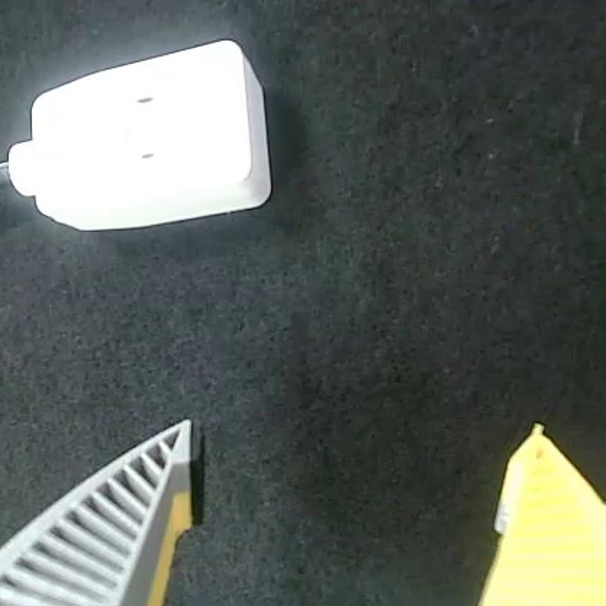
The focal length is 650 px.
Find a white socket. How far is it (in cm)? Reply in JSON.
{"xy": [145, 137], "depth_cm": 11.6}
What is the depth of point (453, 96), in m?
0.118
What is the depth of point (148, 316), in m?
0.134
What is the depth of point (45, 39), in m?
0.148
